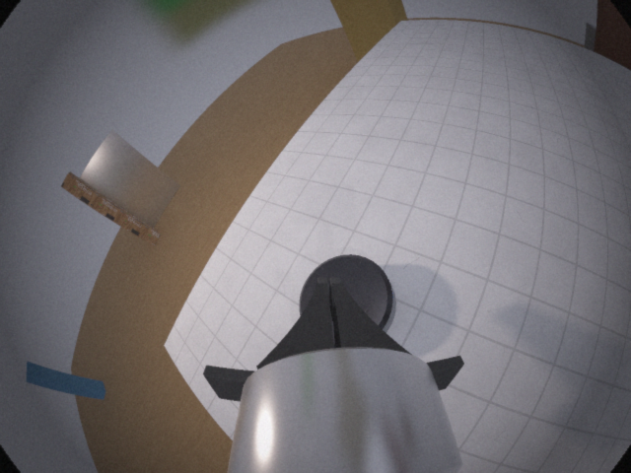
1. checking depth order, the spot at pixel (x=149, y=329) or the can near (x=359, y=285) nearer the camera?
can near (x=359, y=285)
2. What depth would a depth sensor at the camera report for the spot at pixel (x=211, y=302)? Measure in metres. Digits only.
0.30
3. Let me know how far beyond the spot at pixel (x=530, y=172) the spot at pixel (x=149, y=368) sits along the viewing direction. Measure in metres. Digits only.
1.23
